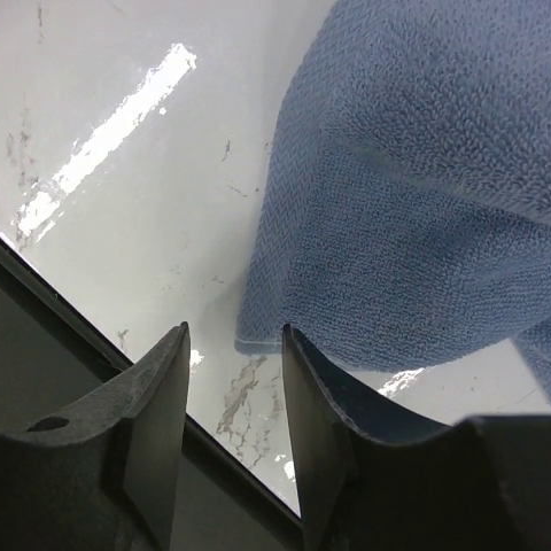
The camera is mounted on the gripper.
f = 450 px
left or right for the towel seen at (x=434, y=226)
Right.

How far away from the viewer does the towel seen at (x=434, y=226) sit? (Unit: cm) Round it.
14 cm.

